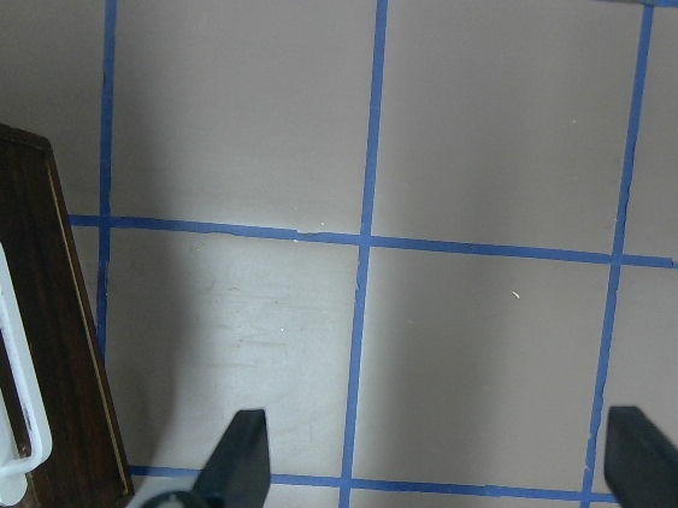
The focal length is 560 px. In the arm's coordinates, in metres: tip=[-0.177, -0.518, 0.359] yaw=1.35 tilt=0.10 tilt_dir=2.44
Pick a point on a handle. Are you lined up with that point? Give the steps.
Handle: pixel (15, 468)
Going straight down, the gripper lands at: (399, 283)
Gap right in the picture ≈ -0.242 m
Gap up in the picture ≈ -0.091 m
Picture right, in the arm's axes = (cos(yaw), sin(yaw)) = (cos(1.35), sin(1.35)) = (0.219, 0.976)
Picture up, in the arm's axes = (-sin(yaw), cos(yaw)) = (-0.976, 0.219)
Move = gap right × picture right + gap up × picture up = -0.242 × (0.219, 0.976) + (-0.091) × (-0.976, 0.219) = (0.036, -0.256) m
Goal = tip + move = (-0.177, -0.518) + (0.036, -0.256) = (-0.141, -0.774) m
Length of the move = √(0.036² + (-0.256)²) = 0.259 m
Lined up (within 0.02 m)? 0.259 ≥ 0.02, so no
